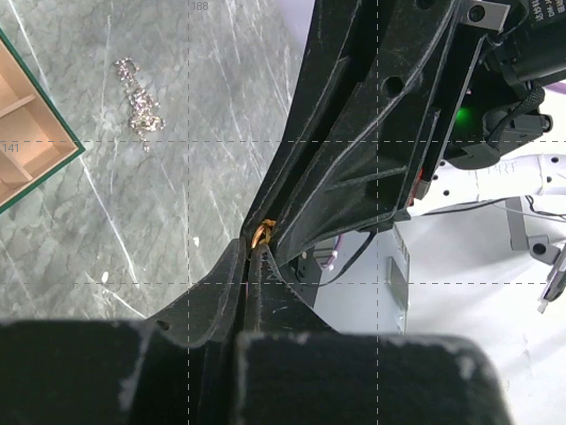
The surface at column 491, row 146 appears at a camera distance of 284 millimeters.
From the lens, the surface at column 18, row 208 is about 251 millimeters away.
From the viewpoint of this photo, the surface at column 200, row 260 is 394 millimeters away.
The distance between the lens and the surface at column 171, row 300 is 355 millimeters.
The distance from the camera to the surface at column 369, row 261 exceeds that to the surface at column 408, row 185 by 642 millimeters.
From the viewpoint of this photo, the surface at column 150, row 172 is 354 millimeters away.
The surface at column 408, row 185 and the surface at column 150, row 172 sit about 238 millimeters from each other.
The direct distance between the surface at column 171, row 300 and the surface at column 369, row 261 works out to 545 millimeters.
